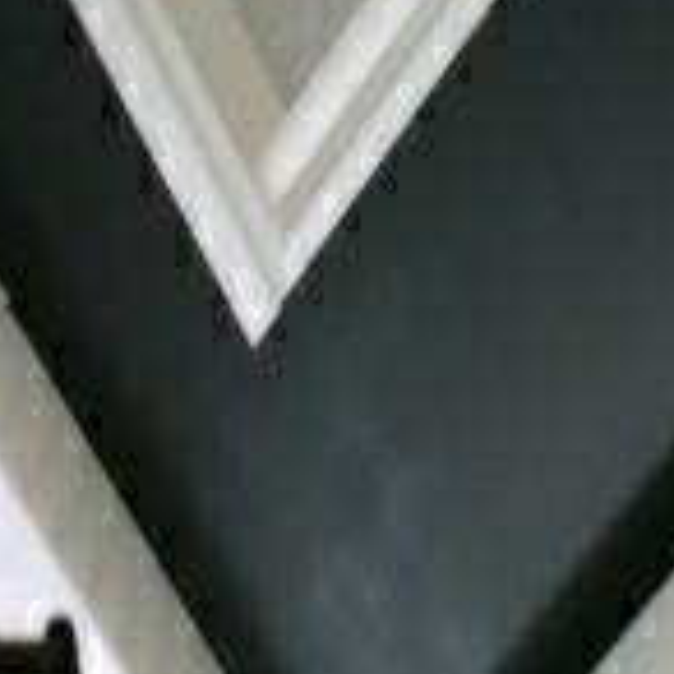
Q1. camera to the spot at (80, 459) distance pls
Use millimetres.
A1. approx. 197 mm

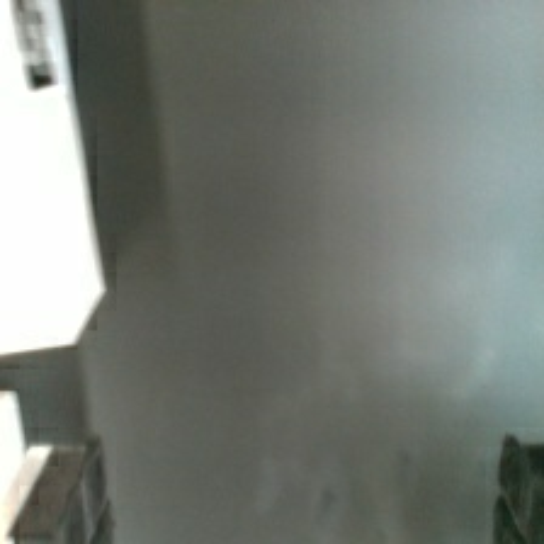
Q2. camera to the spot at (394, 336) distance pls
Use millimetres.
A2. approx. 178 mm

